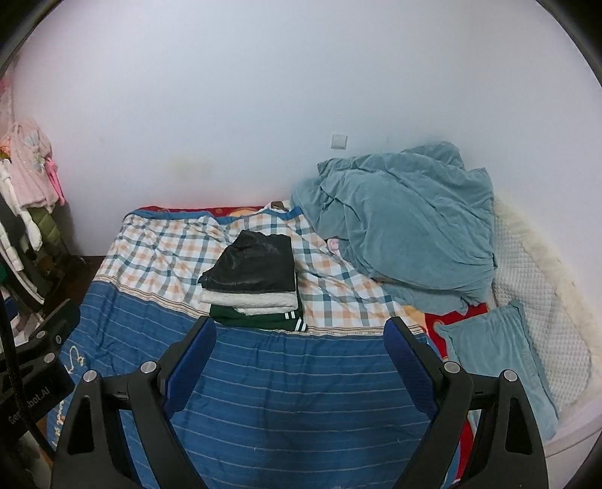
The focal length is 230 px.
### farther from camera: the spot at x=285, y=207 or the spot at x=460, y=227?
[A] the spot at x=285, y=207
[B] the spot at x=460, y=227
A

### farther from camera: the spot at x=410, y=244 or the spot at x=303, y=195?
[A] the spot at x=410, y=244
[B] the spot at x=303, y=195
B

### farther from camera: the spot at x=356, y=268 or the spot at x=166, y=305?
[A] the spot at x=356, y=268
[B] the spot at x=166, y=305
A

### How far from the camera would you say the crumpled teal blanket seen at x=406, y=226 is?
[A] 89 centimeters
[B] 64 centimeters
A

